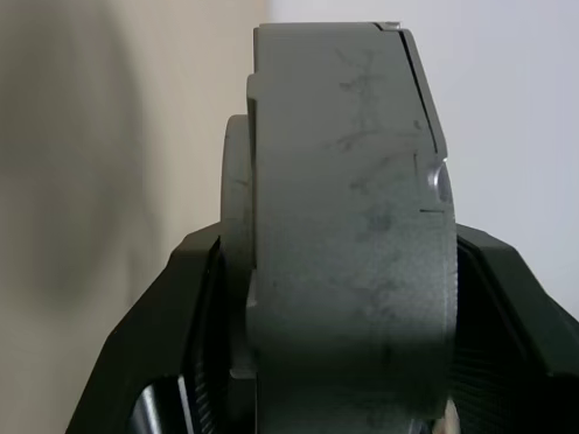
Operator: Give me the direct distance from the surface at x=441, y=221 to the surface at x=356, y=41.
Robot: 0.039 meters
Operator: how much behind the surface at x=531, y=317 is the surface at x=97, y=22
Robot: 0.098 meters
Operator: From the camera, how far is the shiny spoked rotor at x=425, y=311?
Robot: I'd need a view that shows the shiny spoked rotor, and this one doesn't.
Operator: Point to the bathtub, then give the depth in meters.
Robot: This photo doesn't show any bathtub.
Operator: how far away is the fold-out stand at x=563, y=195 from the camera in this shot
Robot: I can't tell, because I don't see any fold-out stand.
Operator: Locate the housing and estimate the distance from the camera (meters).
Robot: x=353, y=242, 0.066 meters
